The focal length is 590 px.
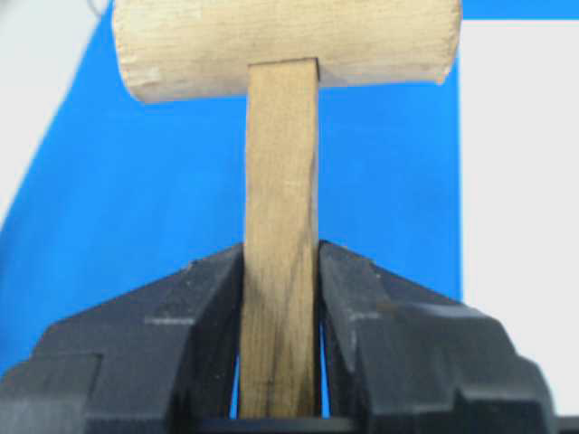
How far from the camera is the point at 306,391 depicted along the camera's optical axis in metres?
0.130

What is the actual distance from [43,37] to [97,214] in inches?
9.43

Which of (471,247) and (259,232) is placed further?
(471,247)

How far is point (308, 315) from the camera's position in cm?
13.4

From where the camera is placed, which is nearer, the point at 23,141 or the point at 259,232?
the point at 259,232

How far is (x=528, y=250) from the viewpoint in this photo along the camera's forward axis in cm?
31.7

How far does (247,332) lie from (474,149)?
26.8cm

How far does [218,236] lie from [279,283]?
0.594 feet

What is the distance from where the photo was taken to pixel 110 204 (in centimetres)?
34.4

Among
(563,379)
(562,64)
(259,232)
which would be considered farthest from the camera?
(562,64)

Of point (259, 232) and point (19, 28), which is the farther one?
point (19, 28)

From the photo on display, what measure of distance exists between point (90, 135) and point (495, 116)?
0.853ft

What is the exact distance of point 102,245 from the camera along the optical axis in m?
0.329

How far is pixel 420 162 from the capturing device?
1.082ft

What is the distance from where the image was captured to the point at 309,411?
0.128m

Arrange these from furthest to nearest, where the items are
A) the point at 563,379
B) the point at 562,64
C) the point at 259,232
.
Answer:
1. the point at 562,64
2. the point at 563,379
3. the point at 259,232

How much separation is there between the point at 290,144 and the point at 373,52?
0.109 ft

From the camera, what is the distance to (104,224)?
337 mm

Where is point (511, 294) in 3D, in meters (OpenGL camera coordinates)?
(0.117, -0.036, -0.305)

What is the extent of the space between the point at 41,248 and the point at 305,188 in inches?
9.66

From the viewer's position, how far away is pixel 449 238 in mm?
303

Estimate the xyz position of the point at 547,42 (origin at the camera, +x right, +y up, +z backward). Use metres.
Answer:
(0.178, 0.124, -0.398)

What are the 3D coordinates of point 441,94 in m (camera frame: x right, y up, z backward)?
(0.093, 0.079, -0.353)
